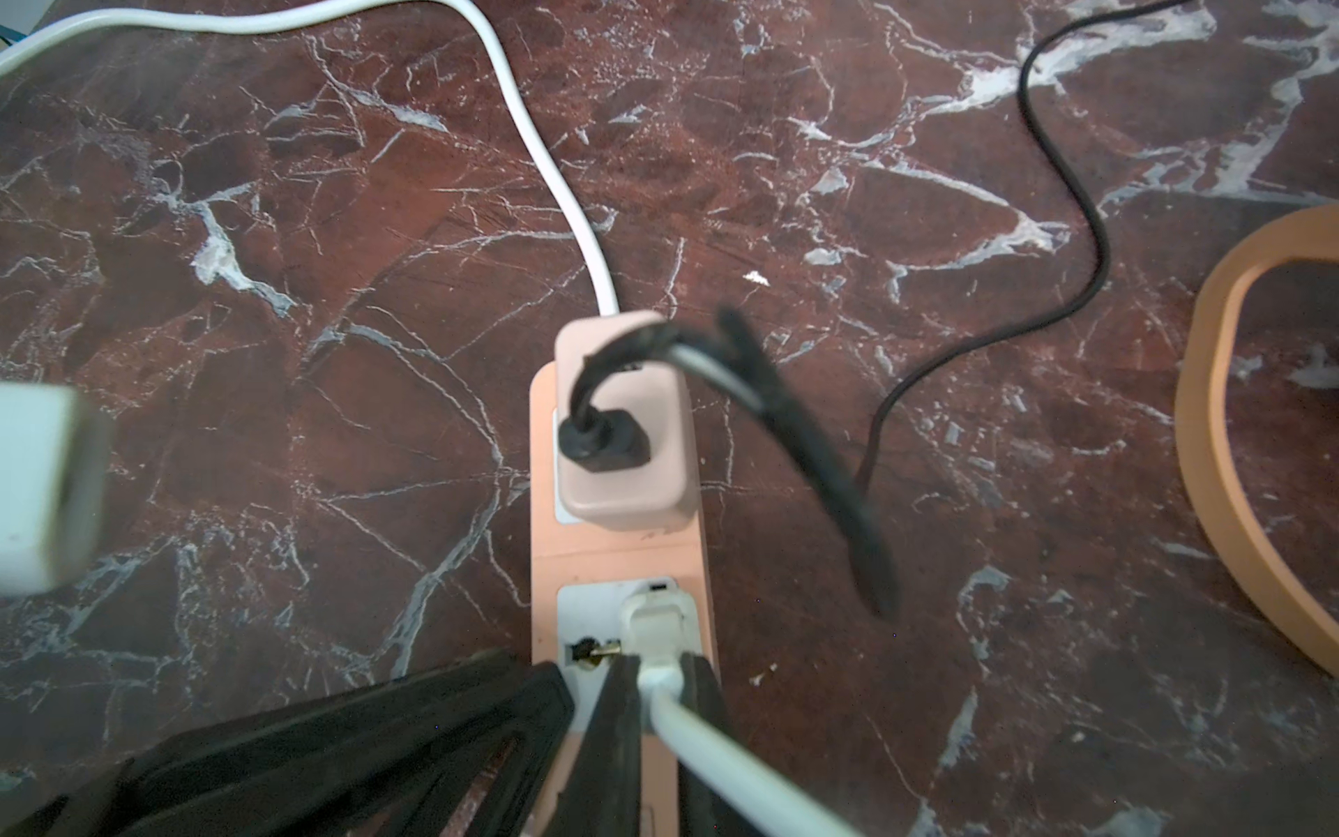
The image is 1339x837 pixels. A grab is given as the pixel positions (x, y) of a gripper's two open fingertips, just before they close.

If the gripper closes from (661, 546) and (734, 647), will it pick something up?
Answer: No

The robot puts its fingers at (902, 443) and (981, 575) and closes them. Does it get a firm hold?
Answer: No

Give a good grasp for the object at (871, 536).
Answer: [[778, 566], [939, 520]]

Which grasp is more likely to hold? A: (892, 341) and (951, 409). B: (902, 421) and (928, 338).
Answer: A

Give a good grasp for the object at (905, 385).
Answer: [[891, 347], [945, 409]]

